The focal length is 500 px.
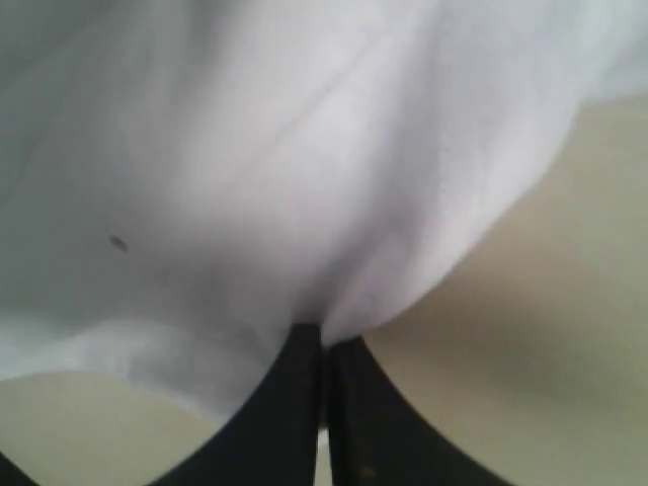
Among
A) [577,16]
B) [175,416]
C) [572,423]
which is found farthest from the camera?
[175,416]

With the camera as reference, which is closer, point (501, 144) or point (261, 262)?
point (501, 144)

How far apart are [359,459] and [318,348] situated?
36mm

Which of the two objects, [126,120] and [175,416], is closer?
[126,120]

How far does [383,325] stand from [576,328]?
42mm

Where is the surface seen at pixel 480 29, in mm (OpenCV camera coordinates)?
(29, -36, 93)

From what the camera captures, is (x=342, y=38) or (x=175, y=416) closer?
(x=342, y=38)

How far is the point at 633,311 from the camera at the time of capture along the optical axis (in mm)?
99

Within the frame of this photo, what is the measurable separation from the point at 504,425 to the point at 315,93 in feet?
0.282

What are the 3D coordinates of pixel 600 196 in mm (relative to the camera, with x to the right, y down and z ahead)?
(54, -5, 97)

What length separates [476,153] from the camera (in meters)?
0.101

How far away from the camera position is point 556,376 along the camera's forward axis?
0.354 feet

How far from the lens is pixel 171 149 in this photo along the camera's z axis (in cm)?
11.9

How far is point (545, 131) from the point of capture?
97mm

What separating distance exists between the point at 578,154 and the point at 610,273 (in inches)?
0.96

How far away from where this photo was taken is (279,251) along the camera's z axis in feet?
0.391

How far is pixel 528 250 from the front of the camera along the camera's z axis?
10.4 cm

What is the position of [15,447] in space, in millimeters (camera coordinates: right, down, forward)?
(-124, 91, 204)

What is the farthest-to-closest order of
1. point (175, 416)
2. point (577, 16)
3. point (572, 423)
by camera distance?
1. point (175, 416)
2. point (572, 423)
3. point (577, 16)

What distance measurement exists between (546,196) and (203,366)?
0.320 feet

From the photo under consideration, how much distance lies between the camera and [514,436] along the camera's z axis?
0.376ft

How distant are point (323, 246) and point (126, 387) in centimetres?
9.6

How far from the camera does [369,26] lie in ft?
0.320
